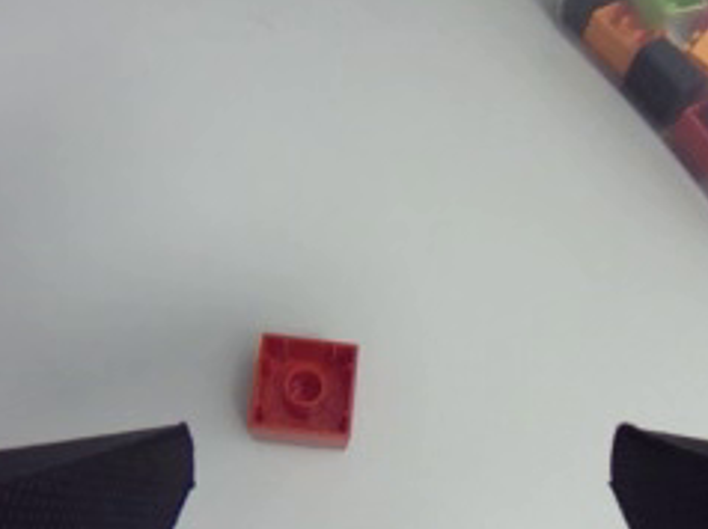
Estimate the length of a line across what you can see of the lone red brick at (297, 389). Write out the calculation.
True span ≈ 3.4 cm
Opposite edges: (252, 384), (355, 397)
Span in the image = sqrt((355 - 252)^2 + (397 - 384)^2) = 104 px
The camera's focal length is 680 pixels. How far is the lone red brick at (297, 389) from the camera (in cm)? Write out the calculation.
Depth = focal length * true span / span in the image = 680 * 3.4 / 104 = 22.2 cm
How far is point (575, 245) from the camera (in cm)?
27.8
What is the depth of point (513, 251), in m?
0.272
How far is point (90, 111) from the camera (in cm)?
27.1
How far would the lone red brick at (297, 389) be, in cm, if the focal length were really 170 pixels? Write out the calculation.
Depth = focal length * true span / span in the image = 170 * 3.4 / 104 = 5.6 cm
